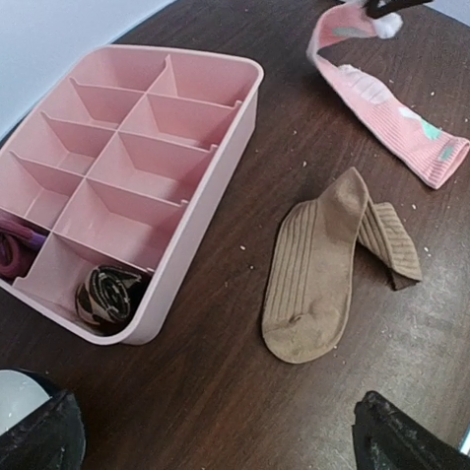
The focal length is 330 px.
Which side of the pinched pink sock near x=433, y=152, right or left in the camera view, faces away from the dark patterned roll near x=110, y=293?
Right.
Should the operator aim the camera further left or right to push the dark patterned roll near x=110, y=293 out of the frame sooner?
Right.
